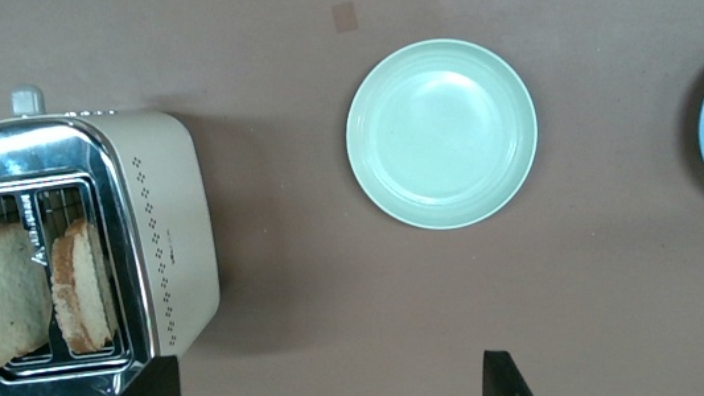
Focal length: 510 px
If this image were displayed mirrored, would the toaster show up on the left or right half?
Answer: right
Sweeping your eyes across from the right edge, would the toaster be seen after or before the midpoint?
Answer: after
